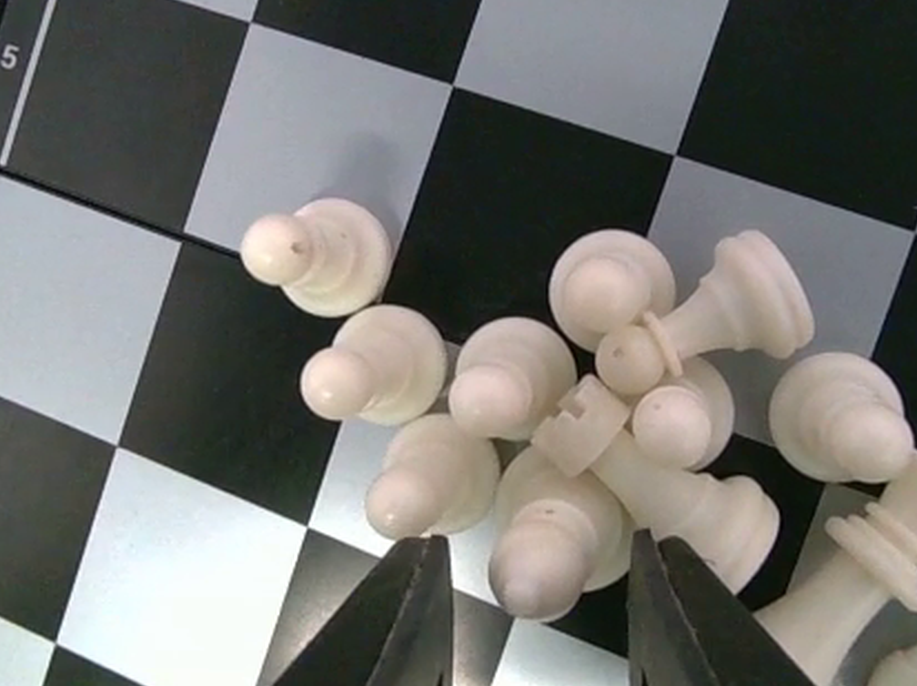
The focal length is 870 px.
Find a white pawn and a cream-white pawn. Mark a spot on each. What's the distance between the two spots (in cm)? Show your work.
White pawn: pixel (383, 367), depth ≈ 10.3 cm
Cream-white pawn: pixel (565, 531), depth ≈ 9.9 cm
Offset across the image ≈ 2.8 cm
Depth offset = 10.3 - 9.9 = 0.4 cm
Total distance = sqrt(offset across the image^2 + depth offset^2) = sqrt(2.8^2 + 0.4^2) = 2.8 cm
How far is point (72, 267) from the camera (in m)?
0.128
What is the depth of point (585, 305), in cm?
9.3
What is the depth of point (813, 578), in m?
0.102
